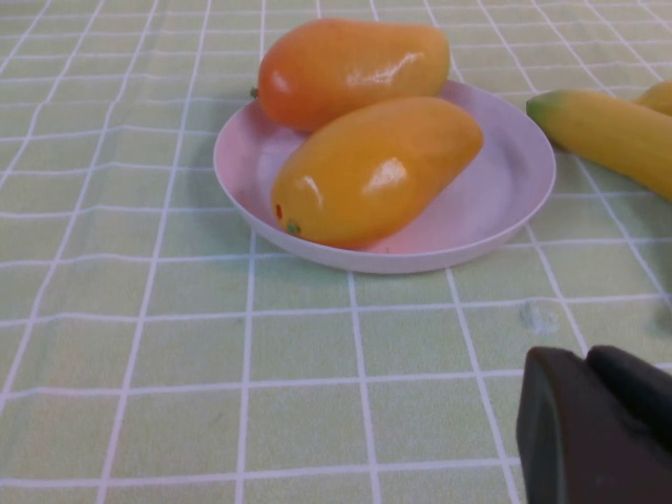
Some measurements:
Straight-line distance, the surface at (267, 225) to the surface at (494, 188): 13.7 centimetres.
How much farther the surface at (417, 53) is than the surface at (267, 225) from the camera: 7.4 centimetres.
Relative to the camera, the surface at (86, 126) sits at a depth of 41.8 centimetres.
